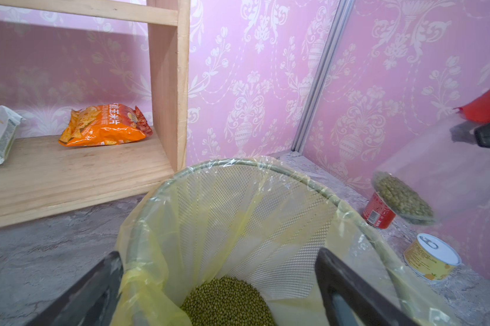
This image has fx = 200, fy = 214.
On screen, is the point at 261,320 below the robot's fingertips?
yes
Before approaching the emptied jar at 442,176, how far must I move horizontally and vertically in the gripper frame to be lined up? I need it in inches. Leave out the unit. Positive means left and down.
(-9, 1)
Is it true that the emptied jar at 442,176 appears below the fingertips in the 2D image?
no
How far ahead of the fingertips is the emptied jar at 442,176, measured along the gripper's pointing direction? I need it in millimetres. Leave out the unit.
97
